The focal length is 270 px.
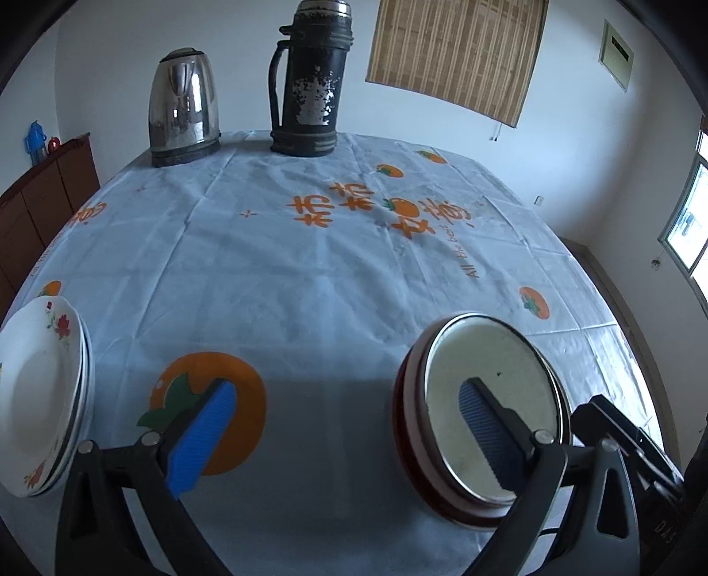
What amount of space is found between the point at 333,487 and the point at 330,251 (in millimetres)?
218

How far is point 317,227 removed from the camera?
30.3 cm

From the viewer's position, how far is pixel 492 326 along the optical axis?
0.480ft

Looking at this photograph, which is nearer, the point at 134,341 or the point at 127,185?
the point at 134,341

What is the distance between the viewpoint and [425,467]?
89mm

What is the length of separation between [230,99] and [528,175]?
2369mm

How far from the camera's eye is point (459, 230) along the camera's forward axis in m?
0.355

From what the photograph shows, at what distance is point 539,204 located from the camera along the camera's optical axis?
195.7cm

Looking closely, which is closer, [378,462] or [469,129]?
[378,462]

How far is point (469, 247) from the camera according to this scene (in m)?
0.330

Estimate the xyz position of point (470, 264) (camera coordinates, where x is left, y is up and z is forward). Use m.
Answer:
(-0.153, 0.047, 0.305)

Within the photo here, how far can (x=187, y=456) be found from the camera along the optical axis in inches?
2.62

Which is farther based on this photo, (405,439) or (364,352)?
(364,352)

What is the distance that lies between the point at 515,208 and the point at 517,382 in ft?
1.654

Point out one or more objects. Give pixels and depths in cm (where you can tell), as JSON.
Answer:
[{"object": "black thermos", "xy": [310, 84], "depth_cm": 35.5}, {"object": "table", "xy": [310, 275], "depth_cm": 25.1}, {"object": "steel kettle", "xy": [184, 120], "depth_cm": 36.4}, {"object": "brown cabinet", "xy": [40, 195]}]

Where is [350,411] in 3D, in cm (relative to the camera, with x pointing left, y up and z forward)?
(-0.3, -7.3, 17.3)

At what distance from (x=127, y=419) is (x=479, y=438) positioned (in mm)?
217

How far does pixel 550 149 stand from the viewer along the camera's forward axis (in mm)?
1532
